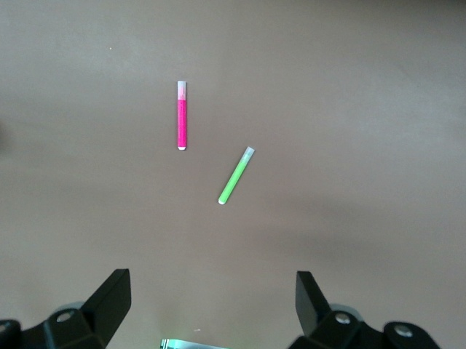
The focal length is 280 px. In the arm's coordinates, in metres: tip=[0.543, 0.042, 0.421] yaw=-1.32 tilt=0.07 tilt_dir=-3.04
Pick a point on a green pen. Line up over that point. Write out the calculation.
Green pen: pixel (236, 176)
Spot straight below the gripper: (229, 167)
Gap right in the image ≈ 0.014 m
Gap up in the image ≈ -0.018 m
Image right, in the arm's axes = (cos(yaw), sin(yaw)) = (cos(-1.32), sin(-1.32)) = (0.248, -0.969)
Image up, in the arm's axes = (-sin(yaw), cos(yaw)) = (0.969, 0.248)
Move = gap right × image right + gap up × image up = 0.014 × (0.248, -0.969) + (-0.018) × (0.969, 0.248) = (-0.014, -0.018) m
New position = tip + move = (0.543, 0.042) + (-0.014, -0.018) = (0.529, 0.024) m
Length of the move = √((-0.014)² + (-0.018)²) = 0.023 m
Lined up to begin with (within 0.02 m)? 0.023 ≥ 0.02, so no
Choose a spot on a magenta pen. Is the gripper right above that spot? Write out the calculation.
Magenta pen: pixel (182, 116)
Spot straight below the gripper: (229, 167)
Gap right in the image ≈ -0.092 m
Gap up in the image ≈ 0.103 m
Image right, in the arm's axes = (cos(yaw), sin(yaw)) = (cos(-1.32), sin(-1.32)) = (0.248, -0.969)
Image up, in the arm's axes = (-sin(yaw), cos(yaw)) = (0.969, 0.248)
Move = gap right × image right + gap up × image up = -0.092 × (0.248, -0.969) + 0.103 × (0.969, 0.248) = (0.077, 0.115) m
New position = tip + move = (0.543, 0.042) + (0.077, 0.115) = (0.620, 0.157) m
Length of the move = √(0.077² + 0.115²) = 0.138 m
Lined up (within 0.02 m)? 0.138 ≥ 0.02, so no
